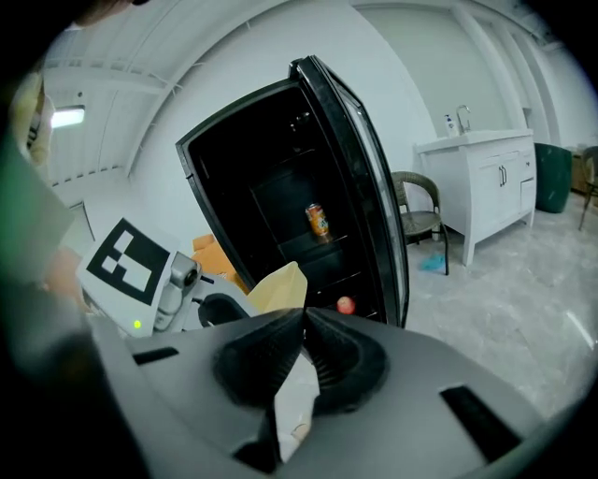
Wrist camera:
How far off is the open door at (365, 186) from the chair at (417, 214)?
Approximately 33.2 inches
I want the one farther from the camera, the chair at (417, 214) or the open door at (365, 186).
The chair
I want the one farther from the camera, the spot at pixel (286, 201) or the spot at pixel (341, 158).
The spot at pixel (286, 201)
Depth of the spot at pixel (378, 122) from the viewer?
Approximately 30.9 inches
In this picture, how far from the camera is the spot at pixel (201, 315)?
Approximately 4.4 inches
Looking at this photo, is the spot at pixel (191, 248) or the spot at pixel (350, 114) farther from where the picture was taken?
The spot at pixel (191, 248)
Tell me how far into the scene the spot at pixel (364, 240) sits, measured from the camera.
Approximately 13.7 inches
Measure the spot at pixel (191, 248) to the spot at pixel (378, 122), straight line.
Approximately 100.0 inches
